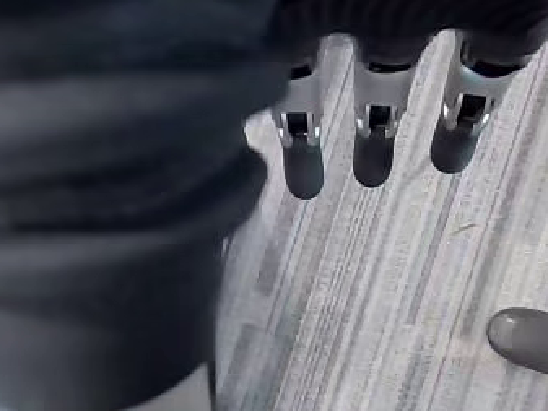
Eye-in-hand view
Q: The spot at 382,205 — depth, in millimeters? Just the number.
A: 667
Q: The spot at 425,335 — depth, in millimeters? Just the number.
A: 600
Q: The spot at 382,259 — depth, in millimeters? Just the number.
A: 649
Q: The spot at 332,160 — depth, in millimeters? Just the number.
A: 721
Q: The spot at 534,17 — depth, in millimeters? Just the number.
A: 85
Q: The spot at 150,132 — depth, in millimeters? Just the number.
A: 49
